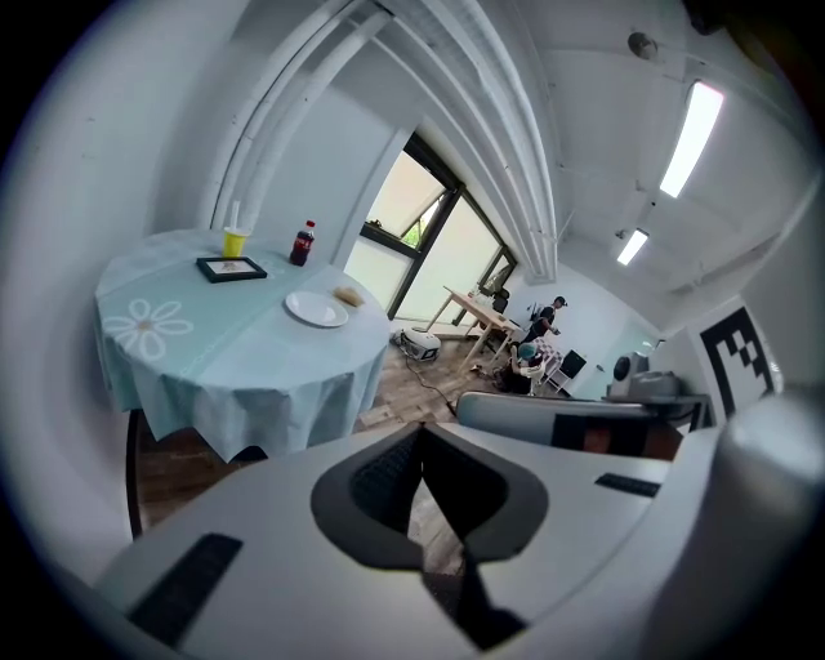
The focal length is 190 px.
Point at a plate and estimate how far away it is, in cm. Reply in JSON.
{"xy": [316, 307], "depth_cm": 44.6}
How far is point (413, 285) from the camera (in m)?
2.258
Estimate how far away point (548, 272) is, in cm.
359.3
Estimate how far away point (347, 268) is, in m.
1.618
